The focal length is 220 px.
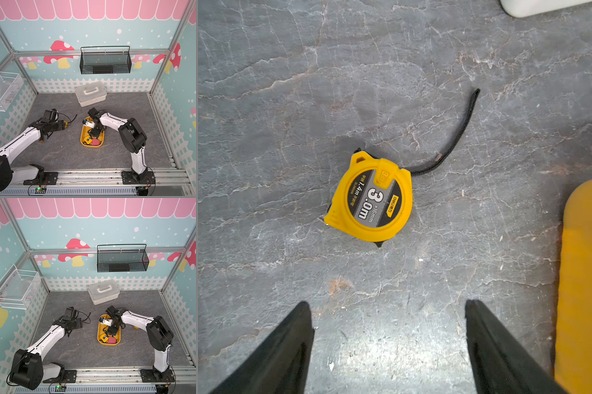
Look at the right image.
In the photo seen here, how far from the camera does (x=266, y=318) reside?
6.81 inches

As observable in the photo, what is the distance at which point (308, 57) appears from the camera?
0.195 meters

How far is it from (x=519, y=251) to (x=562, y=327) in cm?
6.6

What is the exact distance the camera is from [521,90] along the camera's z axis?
22.8 cm

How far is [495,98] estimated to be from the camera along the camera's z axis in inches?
8.75

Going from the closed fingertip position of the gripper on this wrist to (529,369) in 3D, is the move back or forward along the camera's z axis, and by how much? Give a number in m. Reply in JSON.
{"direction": "back", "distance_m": 0.033}

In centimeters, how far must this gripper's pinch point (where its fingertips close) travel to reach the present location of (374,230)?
7.0

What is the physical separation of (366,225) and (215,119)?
15.5cm

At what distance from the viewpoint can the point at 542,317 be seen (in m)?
0.211

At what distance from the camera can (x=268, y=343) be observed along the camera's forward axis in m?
0.070

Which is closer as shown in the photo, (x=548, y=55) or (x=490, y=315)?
(x=490, y=315)

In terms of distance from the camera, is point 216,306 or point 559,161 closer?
point 216,306

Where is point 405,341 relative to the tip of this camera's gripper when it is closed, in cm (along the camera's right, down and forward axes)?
(1.2, 6.6, 9.3)

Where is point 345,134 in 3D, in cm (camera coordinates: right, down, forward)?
(-4.5, -5.2, 19.5)

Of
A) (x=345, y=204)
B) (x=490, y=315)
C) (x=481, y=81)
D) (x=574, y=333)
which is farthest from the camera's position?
(x=481, y=81)

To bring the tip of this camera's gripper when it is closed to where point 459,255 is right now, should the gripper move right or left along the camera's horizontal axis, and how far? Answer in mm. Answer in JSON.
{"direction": "right", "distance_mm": 61}

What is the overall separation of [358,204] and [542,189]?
182mm

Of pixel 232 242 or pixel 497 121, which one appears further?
pixel 497 121

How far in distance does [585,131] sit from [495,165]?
0.360 ft

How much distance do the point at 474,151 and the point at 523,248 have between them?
3.83 inches

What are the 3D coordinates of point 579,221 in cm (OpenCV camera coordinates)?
(15.9, 2.0, 19.7)

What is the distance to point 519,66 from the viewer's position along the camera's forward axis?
23.0 centimetres

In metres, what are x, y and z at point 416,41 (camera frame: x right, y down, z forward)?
(0.020, -0.143, 0.213)

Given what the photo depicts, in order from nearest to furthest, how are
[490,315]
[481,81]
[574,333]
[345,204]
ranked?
[490,315] < [345,204] < [574,333] < [481,81]

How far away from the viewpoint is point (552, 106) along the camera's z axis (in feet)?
0.762

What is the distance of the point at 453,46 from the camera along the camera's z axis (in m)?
0.220

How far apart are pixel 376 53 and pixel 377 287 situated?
0.201m
